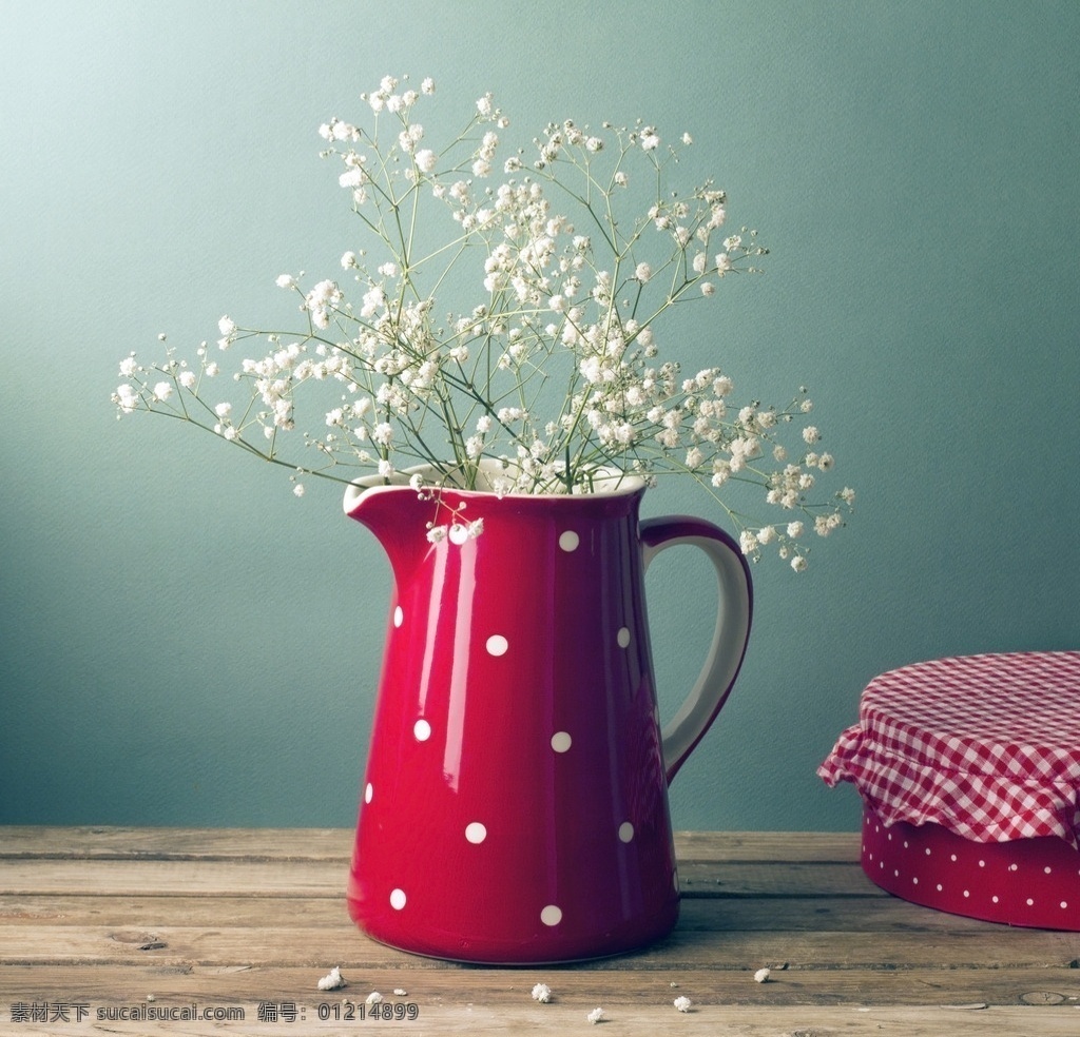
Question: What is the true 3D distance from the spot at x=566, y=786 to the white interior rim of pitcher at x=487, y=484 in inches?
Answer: 5.6 inches

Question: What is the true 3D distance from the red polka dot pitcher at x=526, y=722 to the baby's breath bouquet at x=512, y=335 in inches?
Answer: 6.7 inches

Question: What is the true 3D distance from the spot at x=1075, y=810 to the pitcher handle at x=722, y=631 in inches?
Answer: 6.7 inches

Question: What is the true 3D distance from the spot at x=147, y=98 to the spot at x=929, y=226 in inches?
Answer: 15.9 inches

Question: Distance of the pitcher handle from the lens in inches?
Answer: 36.3 inches

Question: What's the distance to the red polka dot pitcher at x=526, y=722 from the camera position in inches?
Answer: 33.5 inches

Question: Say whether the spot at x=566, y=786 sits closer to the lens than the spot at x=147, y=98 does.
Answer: Yep

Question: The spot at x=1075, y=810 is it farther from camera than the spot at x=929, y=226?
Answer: Nope

